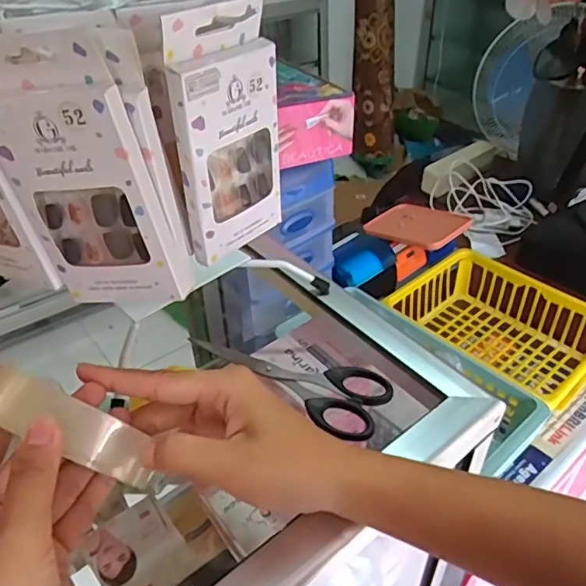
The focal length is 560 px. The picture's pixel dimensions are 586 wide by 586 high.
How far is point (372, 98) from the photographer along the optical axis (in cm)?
243.8

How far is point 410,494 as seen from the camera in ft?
0.927

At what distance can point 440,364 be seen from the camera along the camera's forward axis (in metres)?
0.404

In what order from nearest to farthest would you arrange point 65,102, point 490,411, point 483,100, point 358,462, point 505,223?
point 65,102 → point 358,462 → point 490,411 → point 505,223 → point 483,100

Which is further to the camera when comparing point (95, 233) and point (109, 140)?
point (95, 233)

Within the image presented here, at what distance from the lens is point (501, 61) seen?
4.673ft

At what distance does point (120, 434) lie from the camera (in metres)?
0.278

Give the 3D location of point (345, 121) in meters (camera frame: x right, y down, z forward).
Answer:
(0.057, -0.185, 0.600)

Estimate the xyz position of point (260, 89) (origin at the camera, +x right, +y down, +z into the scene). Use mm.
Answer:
(-18, -117, 322)

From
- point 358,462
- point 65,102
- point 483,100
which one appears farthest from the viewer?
point 483,100

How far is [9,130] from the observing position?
0.888 ft

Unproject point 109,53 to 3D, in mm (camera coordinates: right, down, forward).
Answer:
(-83, -108, 258)

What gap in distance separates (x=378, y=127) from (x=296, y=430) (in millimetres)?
2388

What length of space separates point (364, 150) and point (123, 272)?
2.373 meters

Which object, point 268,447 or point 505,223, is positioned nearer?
point 268,447

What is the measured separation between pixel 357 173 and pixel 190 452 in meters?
2.434

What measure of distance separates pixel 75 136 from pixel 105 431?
14.1 cm

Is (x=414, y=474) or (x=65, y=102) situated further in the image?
(x=414, y=474)

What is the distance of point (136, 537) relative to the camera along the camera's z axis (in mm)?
500

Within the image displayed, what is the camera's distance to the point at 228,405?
28.4 cm

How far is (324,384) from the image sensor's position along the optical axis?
38.5 centimetres

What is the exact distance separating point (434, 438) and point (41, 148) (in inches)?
11.79

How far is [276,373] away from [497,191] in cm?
77.0
